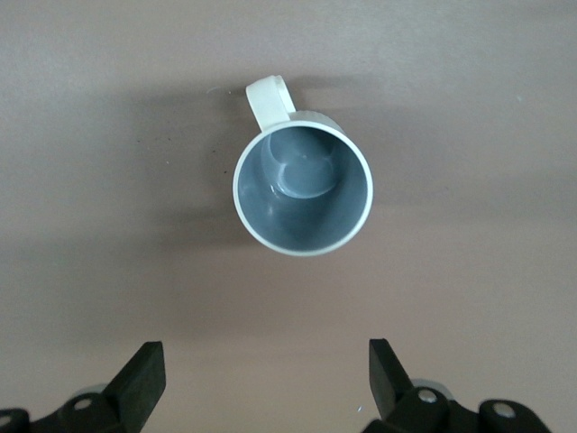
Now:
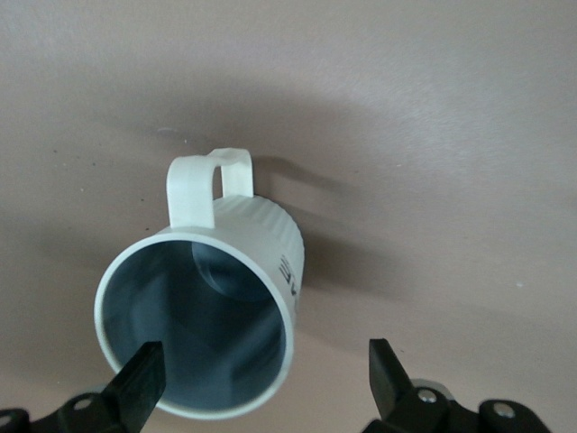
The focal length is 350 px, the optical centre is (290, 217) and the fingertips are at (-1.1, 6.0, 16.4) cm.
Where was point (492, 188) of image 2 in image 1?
[472, 29]
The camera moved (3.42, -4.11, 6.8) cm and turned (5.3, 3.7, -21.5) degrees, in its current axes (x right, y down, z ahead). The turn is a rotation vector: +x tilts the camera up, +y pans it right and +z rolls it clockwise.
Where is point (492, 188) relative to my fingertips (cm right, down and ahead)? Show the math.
Match in image 1: (472, 29)
Lens distortion: small
With the camera's turn undone = (472, 29) rotated by (-5.3, -3.7, 21.5) degrees = (485, 143)
Parallax in y = 143 - 188 = -45 px
Pixels from centre = 143 - 217 = -74 px
Depth = (focal length · move down - pixels from centre · move ahead) / parallax = (350 · (-4.11) - (-74) · 6.8) / (-45) = (-1438.5 - (-503.2)) / (-45) = -935.3 / (-45) = 20.8 cm
Right of the camera = (x - centre x) · depth / focal length = (492 - 290) · 20.8 / 350 = 12.0 cm
Down from the camera = (y - centre y) · depth / focal length = (188 - 217) · 20.8 / 350 = -1.7 cm
From the fingertips = (right, down, depth) - fingertips = (12.0, -1.7, 20.8) - (-1.1, 6.0, 16.4) = (13.1, -7.7, 4.4) cm
Between the fingers? no
